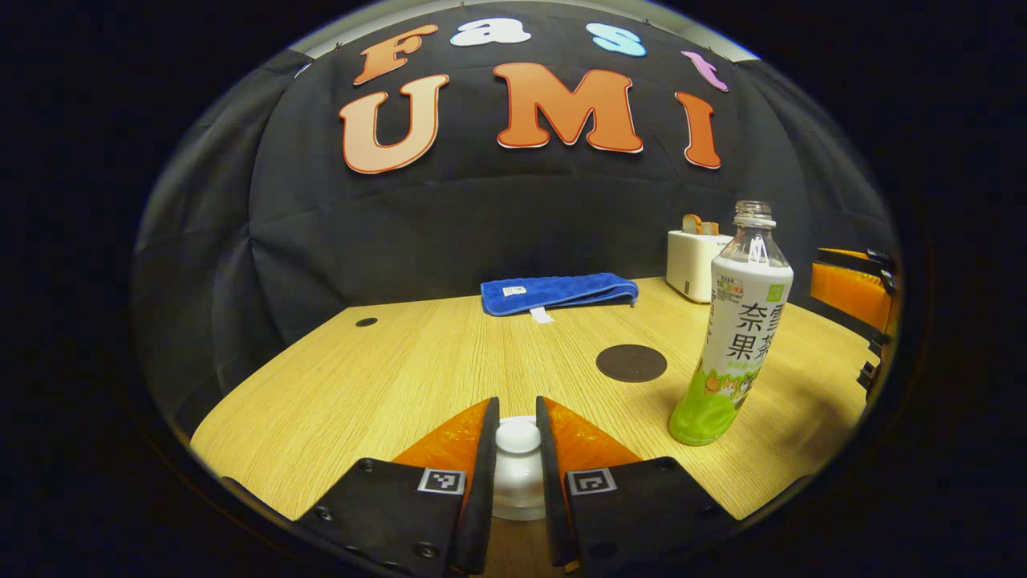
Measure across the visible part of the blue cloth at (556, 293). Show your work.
True size ≈ 35.3 cm
Endpoints: (482, 299), (637, 287)
Size in the image = √((637 − 482)² + (299 − 287)²) = 155 px
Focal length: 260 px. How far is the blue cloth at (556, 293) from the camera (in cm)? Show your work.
Depth = focal length × true size / size in the image = 260 × 35.3 / 155 = 59.2 cm
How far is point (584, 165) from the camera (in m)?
0.53
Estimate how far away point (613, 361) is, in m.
0.32
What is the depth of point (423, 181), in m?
0.54
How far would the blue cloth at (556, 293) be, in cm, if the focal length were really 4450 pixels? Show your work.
Depth = focal length × true size / size in the image = 4450 × 35.3 / 155 = 1013.5 cm
